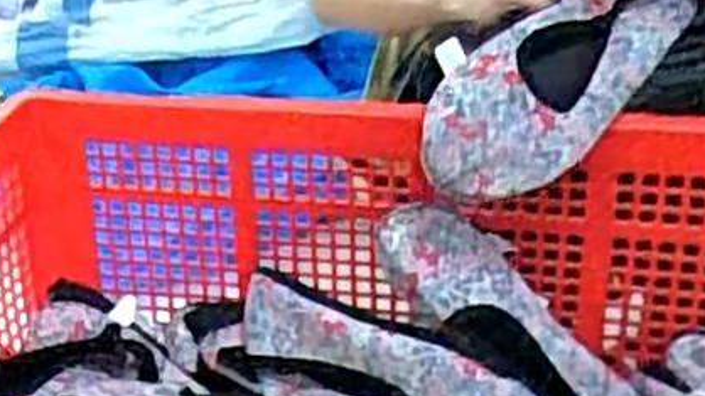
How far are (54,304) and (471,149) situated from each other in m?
0.41

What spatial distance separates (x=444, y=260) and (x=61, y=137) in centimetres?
35.1

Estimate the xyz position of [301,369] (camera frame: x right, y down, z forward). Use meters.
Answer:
(-0.043, 0.142, 0.973)

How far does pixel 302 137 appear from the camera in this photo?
942 millimetres

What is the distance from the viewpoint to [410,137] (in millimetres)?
933

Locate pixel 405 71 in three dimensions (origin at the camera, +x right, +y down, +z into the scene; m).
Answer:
(0.064, -0.156, 1.471)

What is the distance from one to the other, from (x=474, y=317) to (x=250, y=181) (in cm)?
21.9

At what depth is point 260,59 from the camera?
2265mm

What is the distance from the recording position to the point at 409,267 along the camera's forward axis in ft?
3.04

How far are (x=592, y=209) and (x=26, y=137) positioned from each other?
18.93 inches

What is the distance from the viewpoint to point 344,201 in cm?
99.1

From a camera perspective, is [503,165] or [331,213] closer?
[503,165]

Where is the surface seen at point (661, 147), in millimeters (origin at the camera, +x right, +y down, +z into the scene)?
(232, -39, 932)

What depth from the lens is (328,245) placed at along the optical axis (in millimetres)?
1020

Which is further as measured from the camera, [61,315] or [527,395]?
[61,315]

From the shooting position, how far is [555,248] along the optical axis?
0.98 m

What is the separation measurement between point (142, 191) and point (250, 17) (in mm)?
1315

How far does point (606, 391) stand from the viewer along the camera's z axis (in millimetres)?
950

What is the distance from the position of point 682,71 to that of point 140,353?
0.61m

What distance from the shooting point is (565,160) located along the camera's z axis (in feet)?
2.90

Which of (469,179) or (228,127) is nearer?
(469,179)
